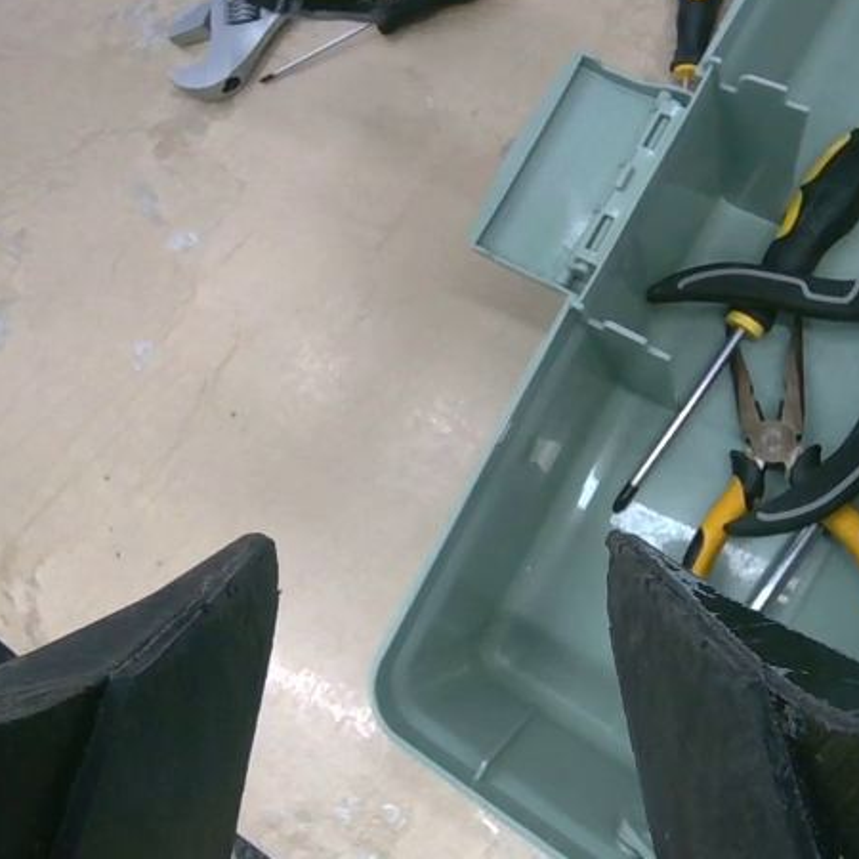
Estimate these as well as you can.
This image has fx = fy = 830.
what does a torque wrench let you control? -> How tightly a fastener is turned
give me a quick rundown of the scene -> A grey-green plastic toolbox sits open on a worn beige surface, with pliers and screwdrivers inside. A small hinged lid on its edge is flipped open. More tools, including an adjustable wrench, lie outside the box near the top of the view.
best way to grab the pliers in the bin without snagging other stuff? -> Move the overlapping tools off first
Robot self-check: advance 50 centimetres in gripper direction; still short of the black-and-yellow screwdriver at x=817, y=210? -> No
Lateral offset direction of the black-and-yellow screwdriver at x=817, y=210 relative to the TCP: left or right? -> Going by the photo, right.
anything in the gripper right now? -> No, the jaws are open and empty
